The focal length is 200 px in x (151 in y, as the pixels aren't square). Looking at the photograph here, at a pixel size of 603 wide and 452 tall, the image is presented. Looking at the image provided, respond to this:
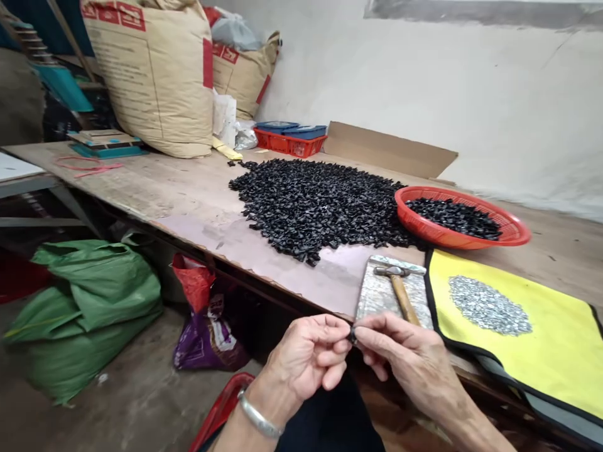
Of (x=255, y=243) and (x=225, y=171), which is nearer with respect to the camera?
(x=255, y=243)

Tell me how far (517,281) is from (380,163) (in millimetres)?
829

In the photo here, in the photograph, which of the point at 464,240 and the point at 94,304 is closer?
the point at 464,240

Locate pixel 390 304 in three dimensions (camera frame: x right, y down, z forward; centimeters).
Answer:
(14.4, 17.1, 32.5)

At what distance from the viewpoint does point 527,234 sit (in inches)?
17.90

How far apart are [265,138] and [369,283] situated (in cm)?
97.4

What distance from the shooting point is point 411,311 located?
308mm

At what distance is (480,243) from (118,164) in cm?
107.2

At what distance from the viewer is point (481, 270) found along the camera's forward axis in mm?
438

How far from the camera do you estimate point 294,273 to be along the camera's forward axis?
370 millimetres

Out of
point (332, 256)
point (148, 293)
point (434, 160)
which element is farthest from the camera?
point (434, 160)

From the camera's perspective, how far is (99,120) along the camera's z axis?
1.151 meters

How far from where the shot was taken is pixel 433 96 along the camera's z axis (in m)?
0.755

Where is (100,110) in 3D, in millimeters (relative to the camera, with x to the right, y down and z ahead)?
(-1163, -885, 1139)

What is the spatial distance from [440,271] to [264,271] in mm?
361

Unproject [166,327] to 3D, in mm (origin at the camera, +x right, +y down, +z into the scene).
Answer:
(-592, 589, 876)

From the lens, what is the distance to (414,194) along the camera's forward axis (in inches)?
23.97

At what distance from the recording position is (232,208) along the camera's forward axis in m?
0.523

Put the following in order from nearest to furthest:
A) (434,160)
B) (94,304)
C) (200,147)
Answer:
(94,304)
(200,147)
(434,160)

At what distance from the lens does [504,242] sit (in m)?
0.441

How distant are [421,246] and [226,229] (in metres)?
0.469

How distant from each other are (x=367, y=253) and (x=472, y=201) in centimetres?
42.6

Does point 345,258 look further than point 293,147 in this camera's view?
No
